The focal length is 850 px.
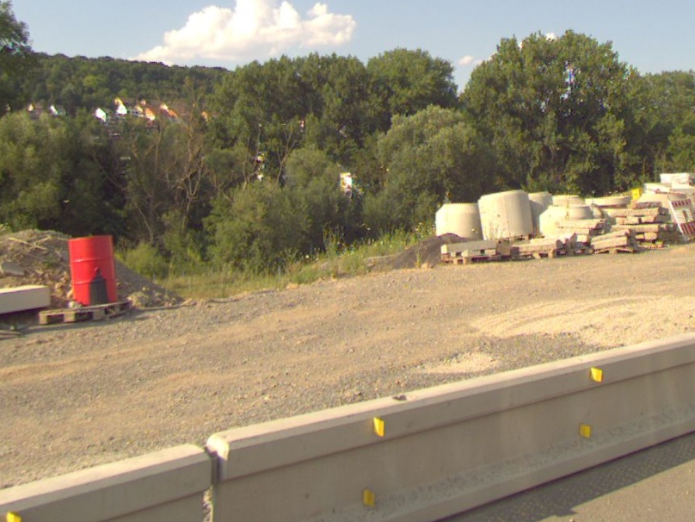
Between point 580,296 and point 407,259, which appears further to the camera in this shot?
point 407,259

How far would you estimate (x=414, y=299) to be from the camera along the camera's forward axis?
11378 mm

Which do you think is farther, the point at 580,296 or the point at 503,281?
the point at 503,281

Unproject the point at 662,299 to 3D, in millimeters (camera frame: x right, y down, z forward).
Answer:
(3501, 398, 9490)

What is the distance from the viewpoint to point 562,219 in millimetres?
18471

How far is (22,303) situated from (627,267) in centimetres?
904

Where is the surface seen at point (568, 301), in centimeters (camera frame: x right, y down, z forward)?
(268, 45, 1033)

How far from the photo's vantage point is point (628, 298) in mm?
9987

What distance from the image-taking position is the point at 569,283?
1227cm

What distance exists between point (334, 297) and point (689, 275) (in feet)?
17.9

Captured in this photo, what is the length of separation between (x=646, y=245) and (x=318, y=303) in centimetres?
859

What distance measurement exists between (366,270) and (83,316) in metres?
7.03

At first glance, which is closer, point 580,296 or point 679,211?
point 580,296

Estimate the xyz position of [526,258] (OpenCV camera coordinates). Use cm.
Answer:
(333, -6, 1581)

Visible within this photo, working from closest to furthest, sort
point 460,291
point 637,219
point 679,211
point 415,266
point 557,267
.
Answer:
point 460,291 < point 557,267 < point 415,266 < point 637,219 < point 679,211

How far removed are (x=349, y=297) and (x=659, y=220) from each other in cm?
991

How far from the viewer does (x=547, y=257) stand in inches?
626

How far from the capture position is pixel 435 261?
52.3 ft

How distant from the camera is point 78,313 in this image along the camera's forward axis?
10.9 m

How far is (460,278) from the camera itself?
12991mm

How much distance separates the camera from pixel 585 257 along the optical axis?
605 inches

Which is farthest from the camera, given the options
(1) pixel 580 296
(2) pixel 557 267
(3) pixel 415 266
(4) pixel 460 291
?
(3) pixel 415 266

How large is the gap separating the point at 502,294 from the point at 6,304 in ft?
20.9
